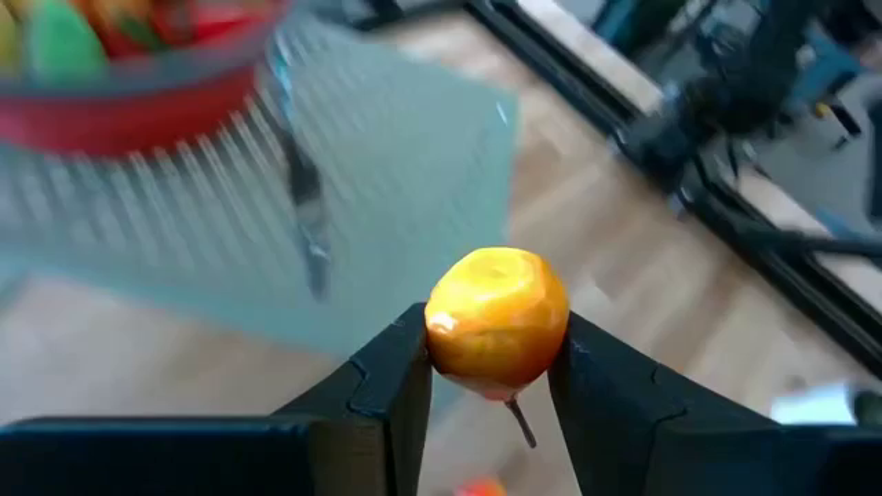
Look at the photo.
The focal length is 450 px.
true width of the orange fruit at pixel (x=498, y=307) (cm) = 3
